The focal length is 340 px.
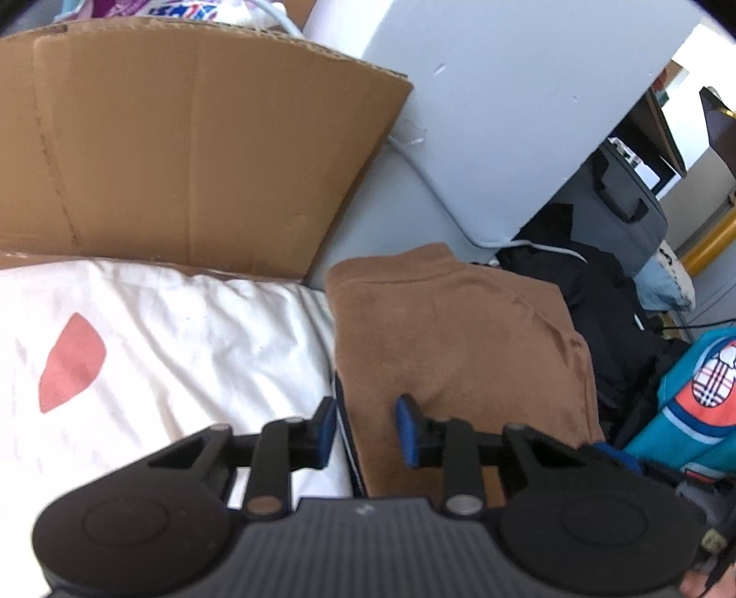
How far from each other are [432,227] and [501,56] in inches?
6.92

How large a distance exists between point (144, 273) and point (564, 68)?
0.37m

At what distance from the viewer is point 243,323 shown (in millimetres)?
246

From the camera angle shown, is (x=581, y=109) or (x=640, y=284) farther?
(x=640, y=284)

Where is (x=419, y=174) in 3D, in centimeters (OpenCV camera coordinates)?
(4.6, -12.4, 26.4)

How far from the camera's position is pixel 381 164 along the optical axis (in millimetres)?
252

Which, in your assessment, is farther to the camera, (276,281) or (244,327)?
(276,281)

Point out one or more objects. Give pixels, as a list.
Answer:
- folded brown garment (455, 331)

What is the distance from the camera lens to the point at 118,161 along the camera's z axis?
17.2 cm

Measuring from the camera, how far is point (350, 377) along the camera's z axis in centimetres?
17.1

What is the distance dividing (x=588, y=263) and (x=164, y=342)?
0.56m

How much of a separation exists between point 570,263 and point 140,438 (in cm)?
51.1

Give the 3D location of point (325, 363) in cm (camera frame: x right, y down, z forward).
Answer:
(-2.9, 3.1, 26.0)

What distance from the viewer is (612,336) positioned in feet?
1.19

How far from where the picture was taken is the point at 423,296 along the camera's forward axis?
0.696 ft

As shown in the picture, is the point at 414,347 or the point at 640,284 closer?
the point at 414,347

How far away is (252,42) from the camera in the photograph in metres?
0.13

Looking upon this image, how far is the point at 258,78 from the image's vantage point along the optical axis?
0.15m
